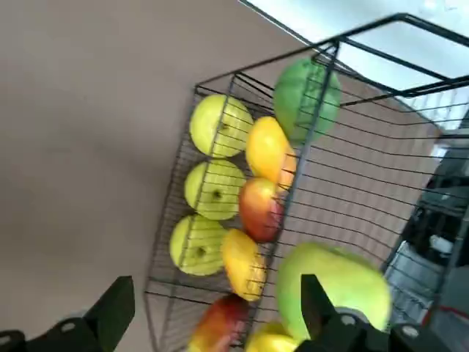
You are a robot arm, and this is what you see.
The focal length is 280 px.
left or right of the jaws: the green apple at 333,281 -> right
what's the forward distance to the green apple at 333,281 from the fingertips along the gripper's pointing direction -> 4.7 centimetres
Which one, up or down in the camera frame, makes the tool point straight at the green apple at 333,281? -> down
